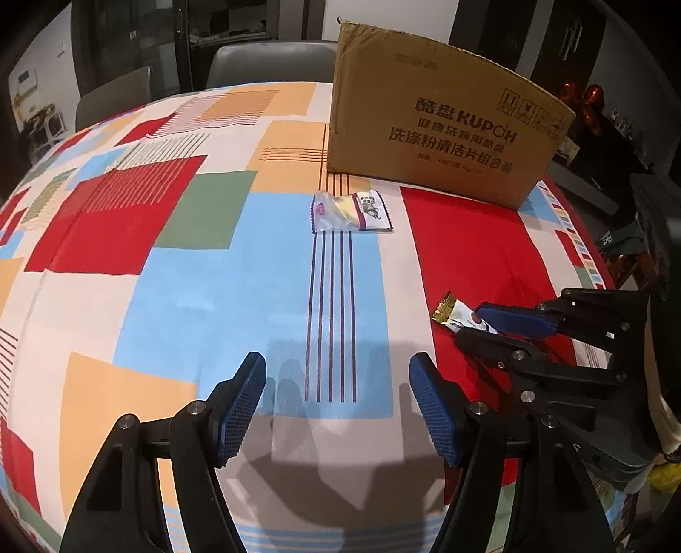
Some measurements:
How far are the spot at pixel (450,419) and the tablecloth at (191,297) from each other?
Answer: About 165 mm.
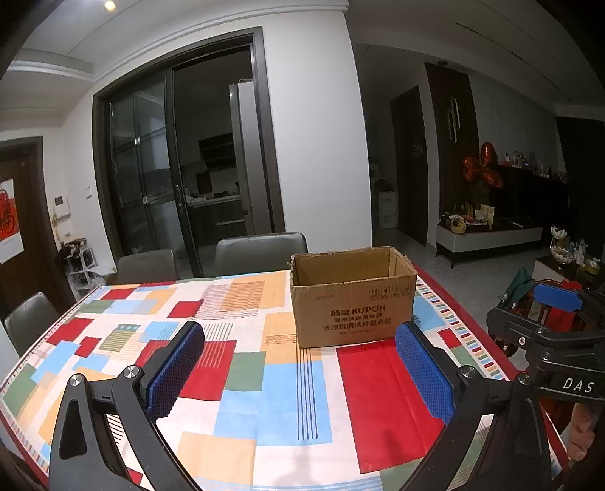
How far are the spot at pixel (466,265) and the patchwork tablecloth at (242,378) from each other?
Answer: About 2632 mm.
